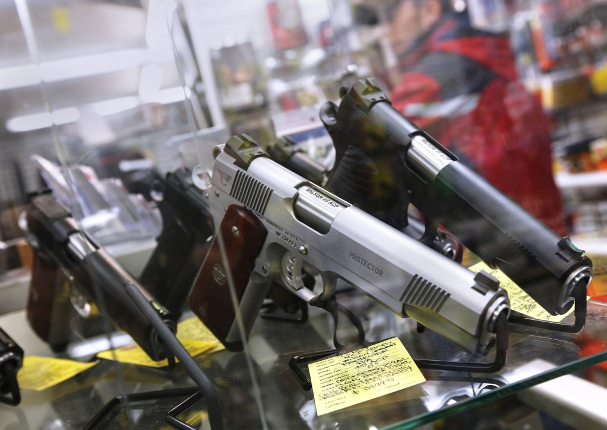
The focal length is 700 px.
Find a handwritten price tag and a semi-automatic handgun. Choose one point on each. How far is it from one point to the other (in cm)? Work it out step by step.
Handwritten price tag: pixel (363, 375), depth ≈ 42.9 cm
Semi-automatic handgun: pixel (328, 244), depth ≈ 46.6 cm
Offset across the image ≈ 8.2 cm
Depth offset = 46.6 - 42.9 = 3.7 cm
Total distance = √(offset across the image² + depth offset²) = √(8.2² + 3.7²) = 9.0 cm
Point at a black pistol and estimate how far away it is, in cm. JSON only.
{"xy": [444, 196], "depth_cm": 49.0}
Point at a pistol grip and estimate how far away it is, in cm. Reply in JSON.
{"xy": [240, 273], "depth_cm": 52.6}
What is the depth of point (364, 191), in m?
0.547
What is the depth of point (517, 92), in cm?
80.3
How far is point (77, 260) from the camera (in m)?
0.606
